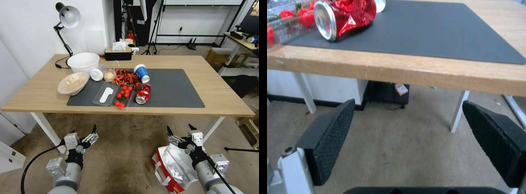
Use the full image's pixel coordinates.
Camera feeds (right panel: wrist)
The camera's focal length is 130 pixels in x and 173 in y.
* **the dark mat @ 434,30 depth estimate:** 298 mm.
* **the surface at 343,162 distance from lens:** 870 mm.
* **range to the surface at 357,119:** 1103 mm.
